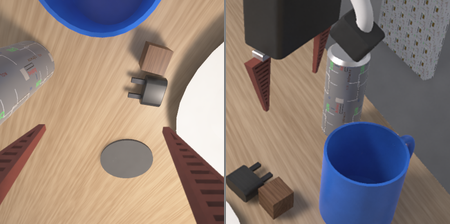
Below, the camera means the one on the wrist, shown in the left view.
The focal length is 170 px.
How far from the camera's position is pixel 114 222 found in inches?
16.60

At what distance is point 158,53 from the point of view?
18.6cm

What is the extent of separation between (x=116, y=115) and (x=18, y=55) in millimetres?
151

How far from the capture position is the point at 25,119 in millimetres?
271

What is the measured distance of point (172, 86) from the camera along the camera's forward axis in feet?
0.770

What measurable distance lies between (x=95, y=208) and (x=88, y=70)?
1.063ft

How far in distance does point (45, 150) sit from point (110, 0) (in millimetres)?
254

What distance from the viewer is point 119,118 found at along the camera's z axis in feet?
0.870

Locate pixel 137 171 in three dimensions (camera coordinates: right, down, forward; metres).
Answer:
(0.049, 0.115, 0.320)

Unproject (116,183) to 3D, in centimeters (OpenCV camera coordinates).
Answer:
(0.9, 14.6, 34.5)

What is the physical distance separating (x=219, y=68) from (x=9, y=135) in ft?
1.087

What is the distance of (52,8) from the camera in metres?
0.113

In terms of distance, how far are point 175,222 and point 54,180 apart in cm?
31.8

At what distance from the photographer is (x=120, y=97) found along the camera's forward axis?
0.808ft

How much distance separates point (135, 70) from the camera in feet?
0.740

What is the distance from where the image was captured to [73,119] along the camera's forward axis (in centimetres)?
26.8

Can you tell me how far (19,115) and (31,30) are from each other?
0.429 feet

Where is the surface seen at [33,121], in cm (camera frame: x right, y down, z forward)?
(-12.4, 1.5, 27.3)
